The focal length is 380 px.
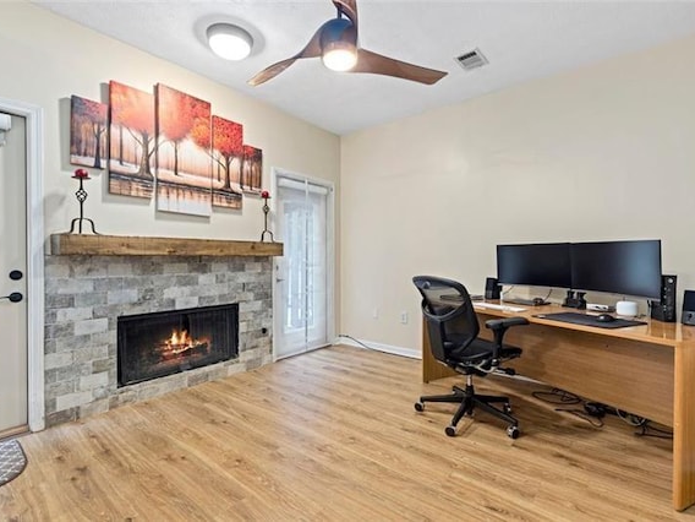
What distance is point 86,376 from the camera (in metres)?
2.73

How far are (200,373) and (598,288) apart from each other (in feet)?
10.9

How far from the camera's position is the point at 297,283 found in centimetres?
460

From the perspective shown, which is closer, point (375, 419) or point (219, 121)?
point (375, 419)

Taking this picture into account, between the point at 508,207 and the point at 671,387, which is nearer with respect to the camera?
the point at 671,387

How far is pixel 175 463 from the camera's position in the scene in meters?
2.12

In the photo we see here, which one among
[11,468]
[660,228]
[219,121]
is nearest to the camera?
[11,468]

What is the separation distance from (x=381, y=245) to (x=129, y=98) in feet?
9.58

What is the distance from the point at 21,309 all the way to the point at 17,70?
1538 millimetres

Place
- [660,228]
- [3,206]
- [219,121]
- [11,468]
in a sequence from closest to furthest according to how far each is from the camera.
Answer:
[11,468], [3,206], [660,228], [219,121]

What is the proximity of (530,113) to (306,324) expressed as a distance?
10.7 ft

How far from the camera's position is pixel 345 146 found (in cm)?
500

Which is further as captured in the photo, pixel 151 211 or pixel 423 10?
pixel 151 211

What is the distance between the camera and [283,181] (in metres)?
4.31

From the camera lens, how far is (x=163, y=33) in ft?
9.16

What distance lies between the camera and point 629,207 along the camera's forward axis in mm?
2977

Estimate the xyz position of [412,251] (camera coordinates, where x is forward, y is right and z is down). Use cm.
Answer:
(437, 75, -11)

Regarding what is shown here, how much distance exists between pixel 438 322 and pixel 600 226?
1.67 m

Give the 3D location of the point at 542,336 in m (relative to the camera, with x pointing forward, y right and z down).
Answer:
(3.14, 1.60, 0.62)

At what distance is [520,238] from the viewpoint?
3.57 metres

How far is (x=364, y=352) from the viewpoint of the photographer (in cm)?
458

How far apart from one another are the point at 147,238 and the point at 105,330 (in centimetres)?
75

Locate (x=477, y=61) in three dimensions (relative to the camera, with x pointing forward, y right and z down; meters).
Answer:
(3.15, 1.07, -1.64)
